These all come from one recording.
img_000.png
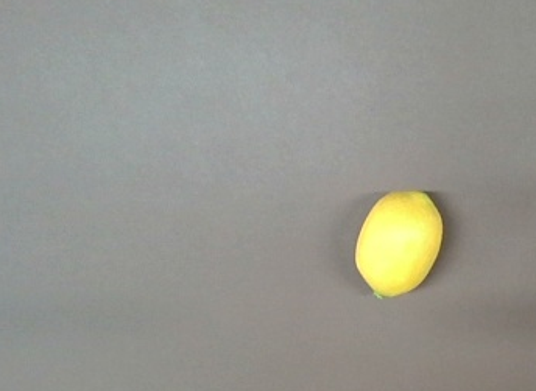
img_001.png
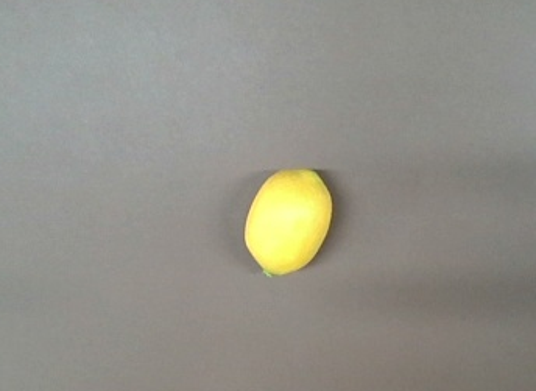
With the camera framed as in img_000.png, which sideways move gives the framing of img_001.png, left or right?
right
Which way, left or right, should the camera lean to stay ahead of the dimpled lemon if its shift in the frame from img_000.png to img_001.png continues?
left
